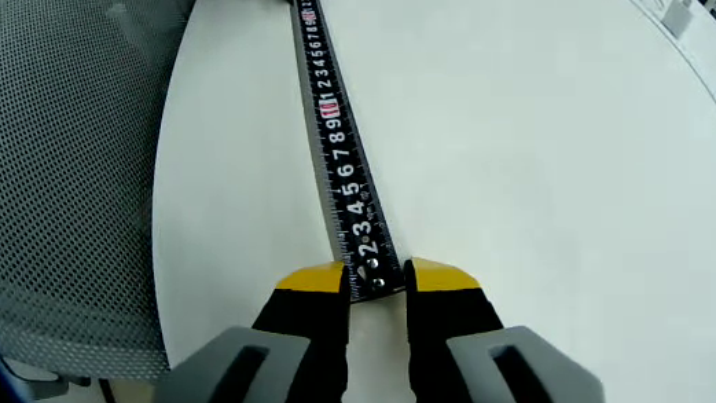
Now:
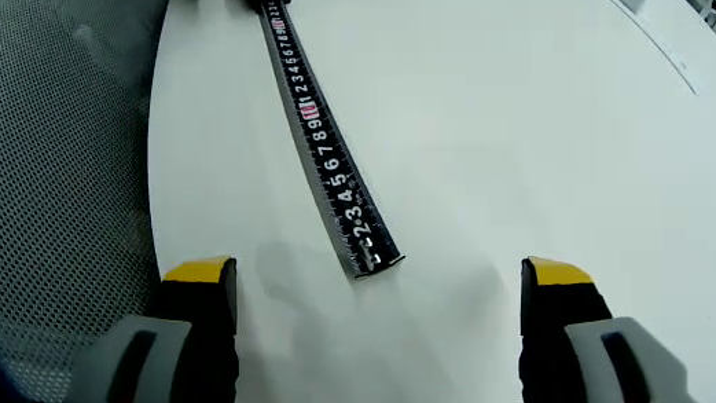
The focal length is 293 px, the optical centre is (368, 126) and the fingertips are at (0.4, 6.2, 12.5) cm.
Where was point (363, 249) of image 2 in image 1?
[367, 270]
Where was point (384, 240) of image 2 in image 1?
[390, 263]
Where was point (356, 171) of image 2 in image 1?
[371, 181]
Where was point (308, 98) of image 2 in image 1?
[330, 94]
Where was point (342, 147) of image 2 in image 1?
[360, 153]
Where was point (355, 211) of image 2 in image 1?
[363, 226]
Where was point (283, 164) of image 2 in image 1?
[294, 164]
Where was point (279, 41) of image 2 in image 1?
[307, 33]
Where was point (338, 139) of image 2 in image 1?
[356, 143]
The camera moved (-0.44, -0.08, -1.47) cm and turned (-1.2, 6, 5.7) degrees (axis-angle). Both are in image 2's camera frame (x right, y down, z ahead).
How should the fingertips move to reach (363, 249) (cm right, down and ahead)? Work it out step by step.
Same point in image 1: (367, 270)
Lens distortion: small
Corrected for the turn = (367, 270) rotated by (1.2, -6, -5.7) degrees = (350, 264)
Disparity in y = 264 - 249 = 15 px
Pixels from centre = 264 - 126 = 138 px
Depth = (focal length * move down - pixels from centre * move ahead) / disparity = (293 * (-0.08) - 138 * (-1.47)) / 15 = (-23.44 - (-202.86)) / 15 = 179.42 / 15 = 12.0 cm
Right of the camera: about -0.2 cm
Down from the camera: about 5.3 cm
From the fingertips = (right, down, depth) - fingertips = (-0.2, 5.3, 12.0) - (0.4, 6.2, 12.5) = (-0.6, -0.9, -0.5) cm
Would closing now pinch that exact spot? yes
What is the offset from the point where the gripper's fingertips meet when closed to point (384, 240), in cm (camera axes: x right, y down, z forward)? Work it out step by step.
Same point in image 1: (390, 263)
Lens distortion: too large to triangulate
Depth by eye: about 13.1 cm
Right of the camera: about 0.7 cm
Down from the camera: about 5.3 cm
From the fingertips = (right, down, depth) - fingertips = (0.7, 5.3, 13.1) - (0.4, 6.2, 12.5) = (0.3, -0.9, 0.6) cm
Would closing now pinch that exact spot? maybe
